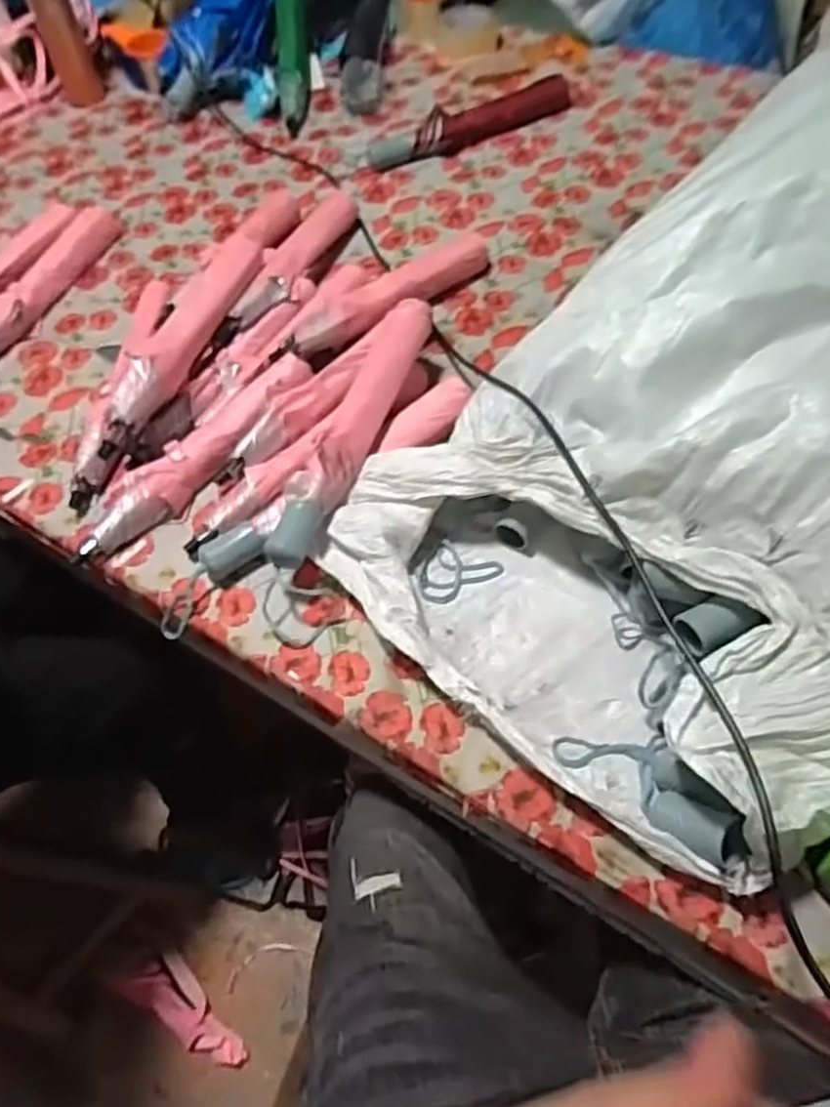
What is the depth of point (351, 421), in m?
0.707
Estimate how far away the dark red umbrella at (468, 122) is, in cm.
108.5
